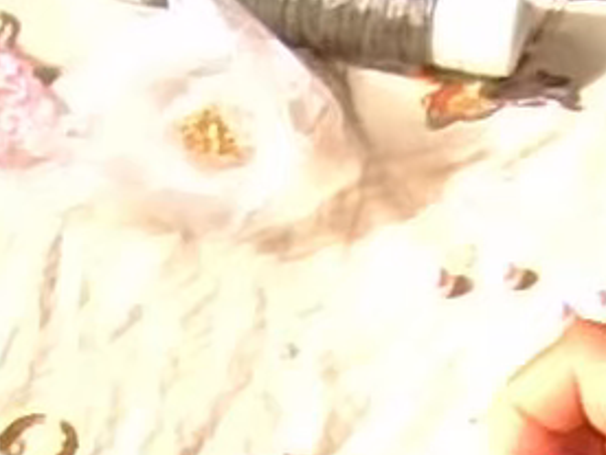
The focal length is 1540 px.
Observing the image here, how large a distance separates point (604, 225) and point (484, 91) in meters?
0.074

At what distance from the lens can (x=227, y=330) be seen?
0.496 m

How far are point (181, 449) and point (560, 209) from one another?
0.150m

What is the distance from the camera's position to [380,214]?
20.46 inches

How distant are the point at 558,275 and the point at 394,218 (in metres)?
0.059

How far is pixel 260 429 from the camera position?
47.1 centimetres

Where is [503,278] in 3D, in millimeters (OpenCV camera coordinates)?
(65, 16, 499)

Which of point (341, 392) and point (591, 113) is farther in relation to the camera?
point (591, 113)

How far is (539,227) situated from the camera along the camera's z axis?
20.14 inches

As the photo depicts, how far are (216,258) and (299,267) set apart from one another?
28 millimetres

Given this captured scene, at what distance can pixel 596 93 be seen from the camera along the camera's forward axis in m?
0.549

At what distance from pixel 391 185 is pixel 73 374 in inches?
4.89

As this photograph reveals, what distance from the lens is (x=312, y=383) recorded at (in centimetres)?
48.0

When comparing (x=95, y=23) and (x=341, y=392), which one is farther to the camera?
(x=95, y=23)

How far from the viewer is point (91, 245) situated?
520mm

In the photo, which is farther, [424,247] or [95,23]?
[95,23]

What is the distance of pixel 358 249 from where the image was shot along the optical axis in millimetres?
511

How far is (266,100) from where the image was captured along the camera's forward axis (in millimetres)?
502

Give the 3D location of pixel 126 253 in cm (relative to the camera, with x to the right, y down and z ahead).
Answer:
(-5.8, 0.9, 51.6)

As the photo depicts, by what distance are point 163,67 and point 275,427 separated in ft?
0.457

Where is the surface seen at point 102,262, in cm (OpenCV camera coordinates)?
(-6.6, 1.2, 51.5)
